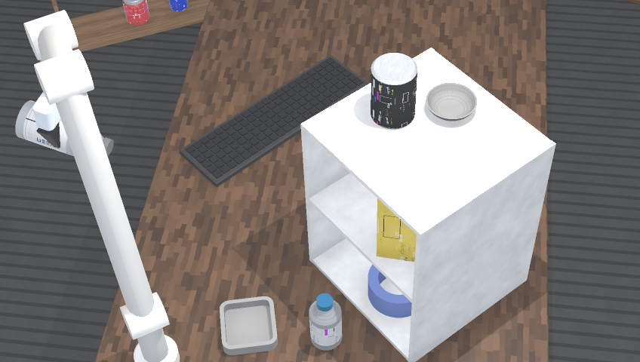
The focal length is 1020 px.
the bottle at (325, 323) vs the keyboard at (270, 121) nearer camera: bottle
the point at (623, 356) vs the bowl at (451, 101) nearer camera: bowl at (451, 101)
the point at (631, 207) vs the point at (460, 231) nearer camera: point at (460, 231)
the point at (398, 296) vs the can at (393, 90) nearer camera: can at (393, 90)
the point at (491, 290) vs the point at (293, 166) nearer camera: point at (491, 290)
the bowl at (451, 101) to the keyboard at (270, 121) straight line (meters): 0.60
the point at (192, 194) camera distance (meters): 2.12
